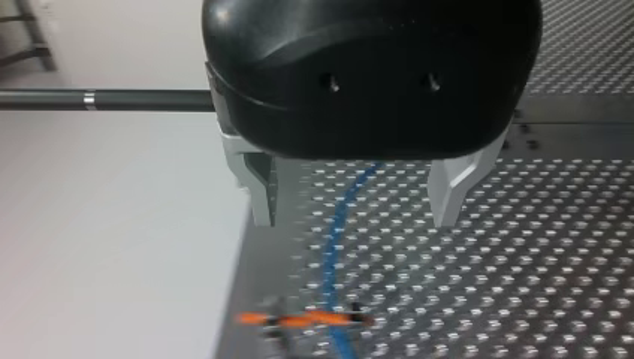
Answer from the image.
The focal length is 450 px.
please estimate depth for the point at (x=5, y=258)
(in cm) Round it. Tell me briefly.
The camera is separated from the point at (x=5, y=258) by 118 cm.
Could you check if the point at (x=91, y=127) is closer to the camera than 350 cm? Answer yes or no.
yes
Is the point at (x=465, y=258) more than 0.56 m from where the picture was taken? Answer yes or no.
no
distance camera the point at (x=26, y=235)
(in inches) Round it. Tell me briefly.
The point at (x=26, y=235) lies at roughly 50 in from the camera.
